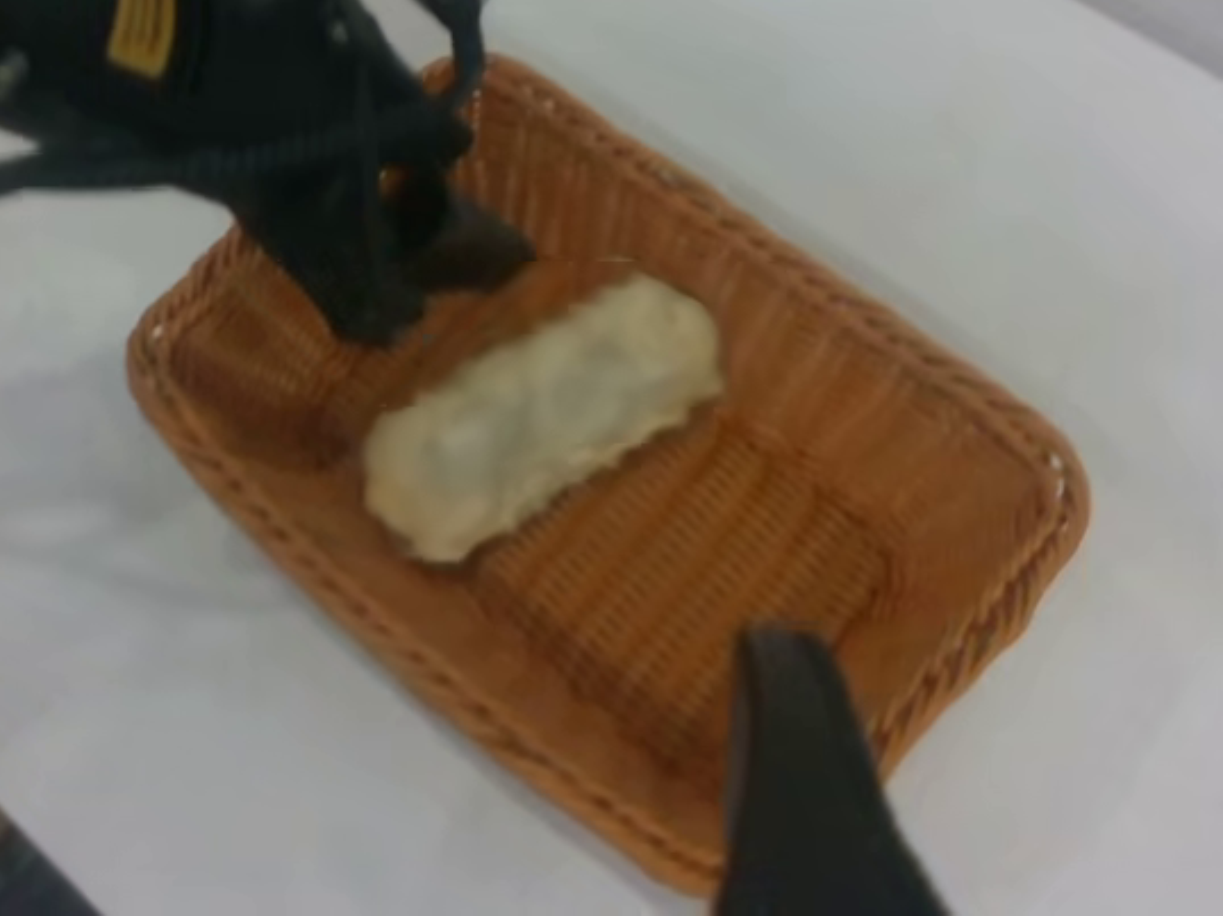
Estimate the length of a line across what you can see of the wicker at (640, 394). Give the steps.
True span ~ 20.5 cm
Opposite edges: (419, 693), (763, 229)
Apparent span = sqrt((763 - 419)**2 + (693 - 229)**2) = 578 px
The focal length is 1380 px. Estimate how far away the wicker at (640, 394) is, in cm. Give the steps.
Depth = focal length * true span / apparent span = 1380 * 20.5 / 578 = 48.9 cm
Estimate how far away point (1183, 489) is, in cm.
53.5
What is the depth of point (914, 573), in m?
0.509
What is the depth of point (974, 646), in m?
0.424
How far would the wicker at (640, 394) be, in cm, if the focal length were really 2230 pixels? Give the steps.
Depth = focal length * true span / apparent span = 2230 * 20.5 / 578 = 79.1 cm
